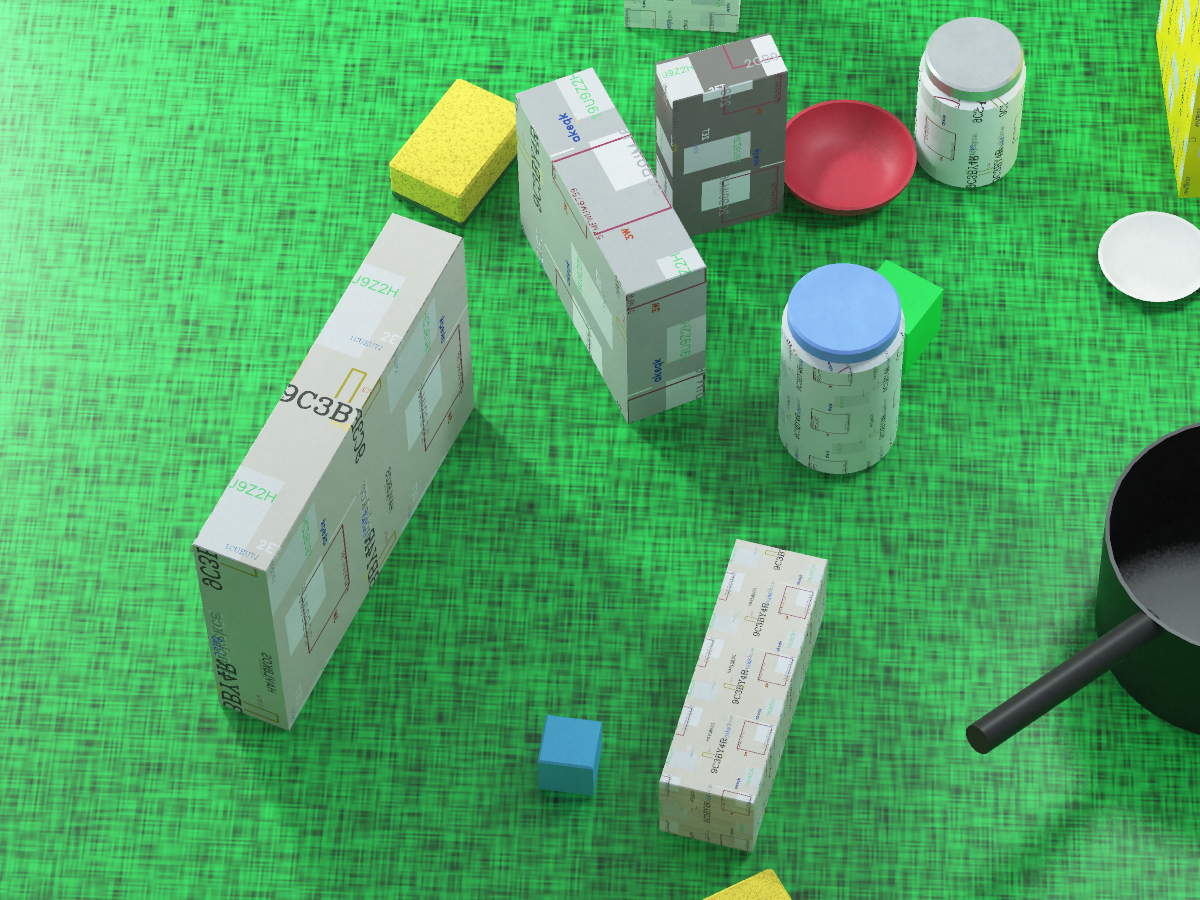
Q1. please estimate depth for the box seen at (337, 472)
A rough figure will do. Answer in a sentence.
A1. From the viewpoint of this photo, the box seen at (337, 472) is 2.8m away.

Q2. What distance is pixel (476, 425) from the camera at? A rough figure will do. Tell me briefly.
A2. Pixel (476, 425) lies at roughly 3.1m from the camera.

Q3. Judging from the image, how far is the bowl seen at (1152, 256) from the box seen at (337, 472)? A rough figure will do. Answer in a sentence.
A3. Measured in 3D, the distance from the bowl seen at (1152, 256) to the box seen at (337, 472) is 0.7m.

Q4. At what distance from the camera does pixel (832, 179) appear? A rough figure will do. Tell me briefly.
A4. Looking through the camera, pixel (832, 179) is about 3.2m away.

Q5. depth from camera for the jar seen at (840, 368)
A rough figure will do. Answer in a sentence.
A5. Along the camera's viewing axis, the jar seen at (840, 368) is 2.9m out.

Q6. What depth would a depth sensor at the camera report for the bowl seen at (1152, 256)? A rough figure will do. Answer in a sentence.
A6. In camera coordinates, the bowl seen at (1152, 256) has a depth of 3.2m.

